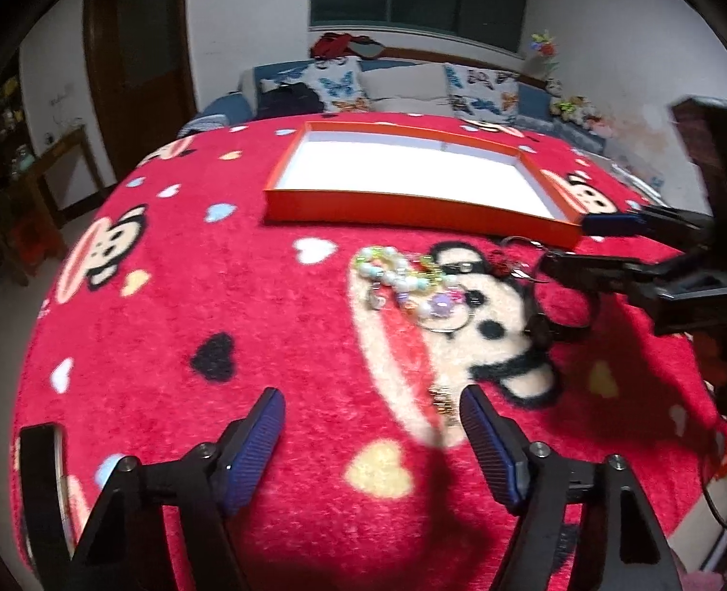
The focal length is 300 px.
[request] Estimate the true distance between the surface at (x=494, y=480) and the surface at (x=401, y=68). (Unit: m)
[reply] Roughly 1.983 m in a straight line.
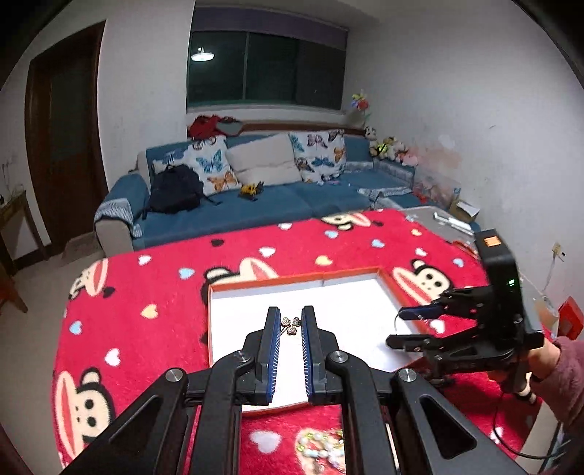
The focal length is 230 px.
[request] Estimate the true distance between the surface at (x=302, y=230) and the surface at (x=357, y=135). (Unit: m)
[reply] Roughly 2.416 m in a straight line.
